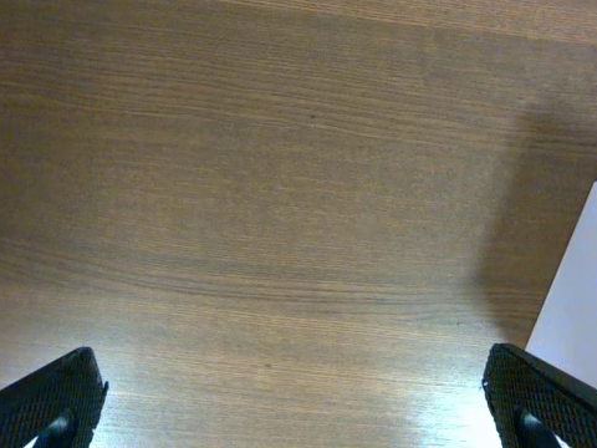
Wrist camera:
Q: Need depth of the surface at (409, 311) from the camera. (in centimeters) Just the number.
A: 38.7
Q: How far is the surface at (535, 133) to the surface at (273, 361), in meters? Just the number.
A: 0.328
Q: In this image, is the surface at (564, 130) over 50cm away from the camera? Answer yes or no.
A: No
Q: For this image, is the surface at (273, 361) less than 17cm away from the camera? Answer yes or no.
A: No
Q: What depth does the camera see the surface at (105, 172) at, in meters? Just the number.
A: 0.377
